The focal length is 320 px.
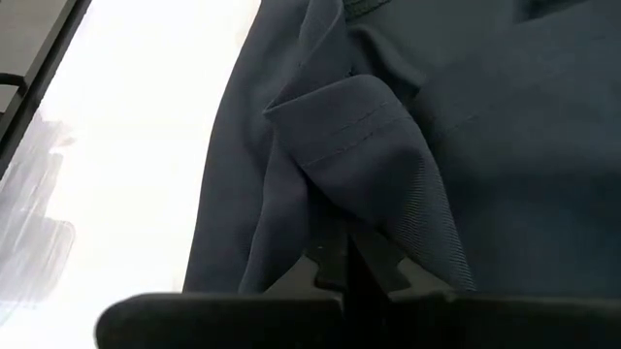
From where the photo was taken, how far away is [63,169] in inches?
6.04

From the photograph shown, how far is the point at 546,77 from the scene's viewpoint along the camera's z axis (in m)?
0.126

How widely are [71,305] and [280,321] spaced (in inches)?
5.32

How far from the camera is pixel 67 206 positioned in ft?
0.476

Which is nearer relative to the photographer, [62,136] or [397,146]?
[397,146]

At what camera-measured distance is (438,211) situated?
92 mm

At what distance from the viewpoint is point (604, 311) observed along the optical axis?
0.034 m

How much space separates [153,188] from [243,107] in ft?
0.192

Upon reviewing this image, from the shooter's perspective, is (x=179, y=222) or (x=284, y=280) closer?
(x=284, y=280)

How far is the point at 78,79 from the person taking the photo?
0.586 feet

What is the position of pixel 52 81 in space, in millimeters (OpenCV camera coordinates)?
(-150, -55, 180)

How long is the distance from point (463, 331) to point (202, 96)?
0.167 metres

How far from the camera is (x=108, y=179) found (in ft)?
0.494

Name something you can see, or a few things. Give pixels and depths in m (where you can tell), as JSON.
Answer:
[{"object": "garment", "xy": [339, 218]}, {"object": "stitched hem", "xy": [354, 126], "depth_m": 0.103}]

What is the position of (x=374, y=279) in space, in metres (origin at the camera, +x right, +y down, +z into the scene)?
(0.013, 0.022, 0.066)

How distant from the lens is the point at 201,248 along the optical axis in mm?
123

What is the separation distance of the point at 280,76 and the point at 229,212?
66 millimetres

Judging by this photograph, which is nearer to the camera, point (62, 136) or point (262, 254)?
point (262, 254)
